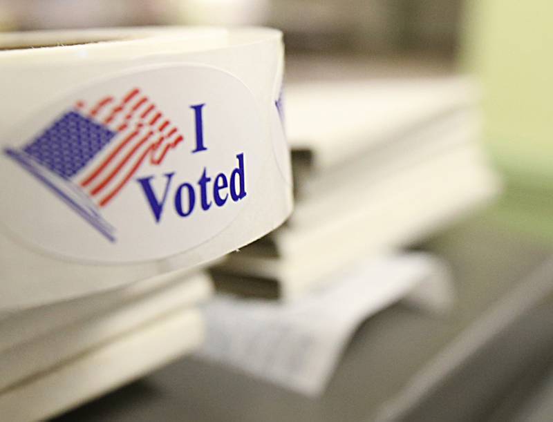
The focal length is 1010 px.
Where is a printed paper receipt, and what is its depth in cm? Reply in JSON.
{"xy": [318, 320], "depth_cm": 34.3}
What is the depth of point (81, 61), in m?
0.198
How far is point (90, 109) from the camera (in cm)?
19.9
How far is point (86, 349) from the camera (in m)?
0.281
